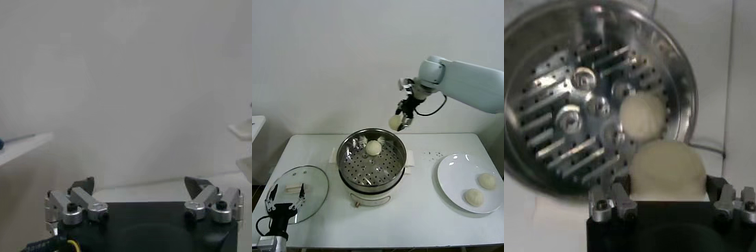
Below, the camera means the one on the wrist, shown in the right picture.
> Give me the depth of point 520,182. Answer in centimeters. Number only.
28.2
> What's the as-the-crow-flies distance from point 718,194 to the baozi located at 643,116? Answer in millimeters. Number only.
191
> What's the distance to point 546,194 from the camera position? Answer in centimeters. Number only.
28.9
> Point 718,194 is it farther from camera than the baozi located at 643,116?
No
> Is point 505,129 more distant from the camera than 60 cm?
No
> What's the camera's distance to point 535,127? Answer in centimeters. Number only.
37.1
